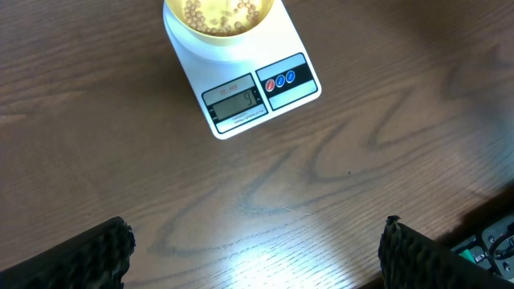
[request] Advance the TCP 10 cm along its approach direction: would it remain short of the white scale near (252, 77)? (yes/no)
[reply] Yes
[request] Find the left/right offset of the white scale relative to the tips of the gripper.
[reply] 0.8 cm to the left
